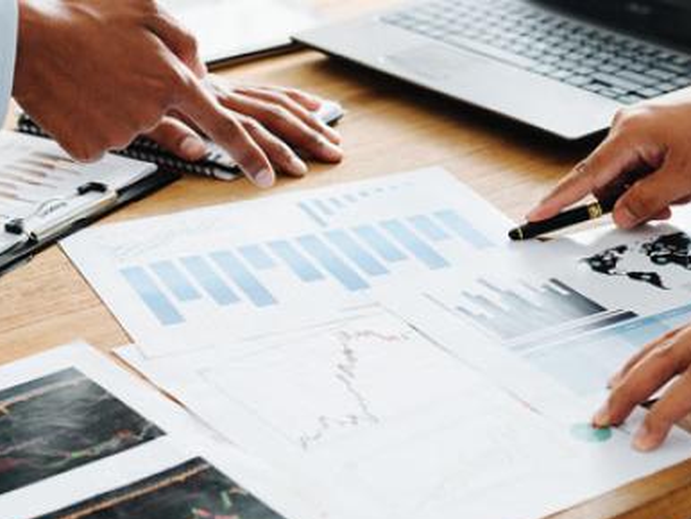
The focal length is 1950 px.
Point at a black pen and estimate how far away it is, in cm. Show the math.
Pixel: (580, 210)
Edges: (514, 240), (652, 170)
Size in pixels = √((652 − 514)² + (240 − 170)²) = 155 px
Real size ≈ 9.8 cm
Distance = focal length × real size / size in pixels = 1950 × 9.8 / 155 = 123.3 cm
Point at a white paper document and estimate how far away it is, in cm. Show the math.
Pixel: (281, 256)
Edges: (95, 289), (503, 217)
Size in pixels = √((503 − 95)² + (289 − 217)²) = 414 px
Real size ≈ 25.5 cm
Distance = focal length × real size / size in pixels = 1950 × 25.5 / 414 = 120.1 cm
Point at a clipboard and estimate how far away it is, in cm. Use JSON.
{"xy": [54, 238], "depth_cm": 122.1}
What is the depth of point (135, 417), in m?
1.035
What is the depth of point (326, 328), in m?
1.121
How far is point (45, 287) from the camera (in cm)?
116.7
